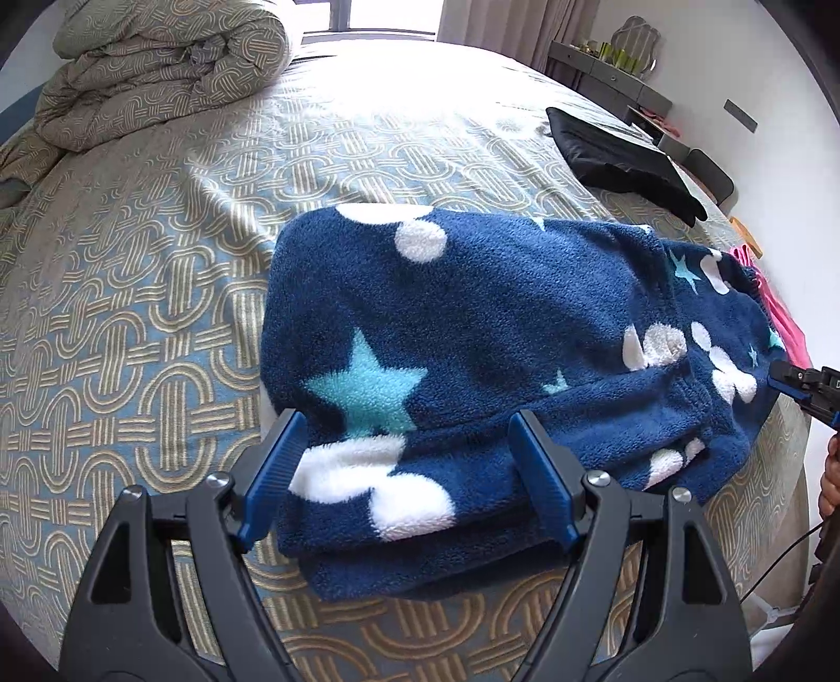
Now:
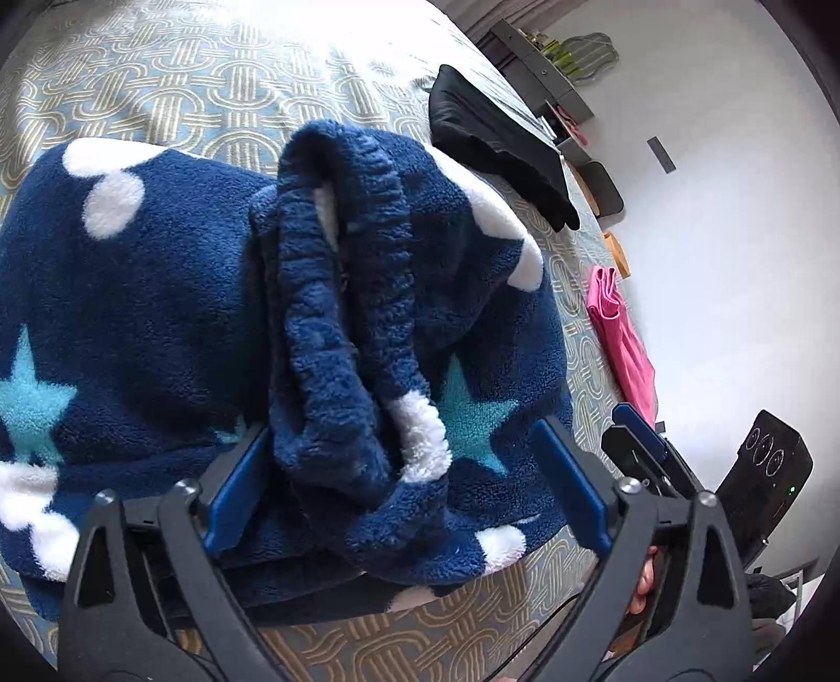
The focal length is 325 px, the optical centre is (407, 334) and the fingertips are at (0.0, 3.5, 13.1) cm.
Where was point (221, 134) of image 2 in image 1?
[432, 201]
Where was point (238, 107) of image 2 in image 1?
[430, 179]
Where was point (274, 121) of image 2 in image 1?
[466, 186]
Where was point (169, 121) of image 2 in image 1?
[384, 195]
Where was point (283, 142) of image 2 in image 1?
[483, 201]
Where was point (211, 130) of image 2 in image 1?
[421, 199]
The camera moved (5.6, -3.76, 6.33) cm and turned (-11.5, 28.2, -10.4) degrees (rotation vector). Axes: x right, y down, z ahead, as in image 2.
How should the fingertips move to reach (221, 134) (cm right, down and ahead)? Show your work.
In image 1: (432, 201)
Lens distortion: too large to triangulate
Depth ≈ 16.9 cm
Right of the camera ≈ -13.1 cm
Down from the camera ≈ -14.1 cm
Offset = (right, down, depth) - fingertips = (-13.1, -14.1, 16.9) - (0.0, 3.5, 13.1) = (-13.1, -17.6, 3.8) cm
Between the fingers? no
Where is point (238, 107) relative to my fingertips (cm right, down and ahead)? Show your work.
In image 1: (430, 179)
Lens distortion: too large to triangulate
Depth ≈ 18.1 cm
Right of the camera ≈ -13.2 cm
Down from the camera ≈ -17.8 cm
Offset = (right, down, depth) - fingertips = (-13.2, -17.8, 18.1) - (0.0, 3.5, 13.1) = (-13.2, -21.3, 5.0) cm
Between the fingers? no
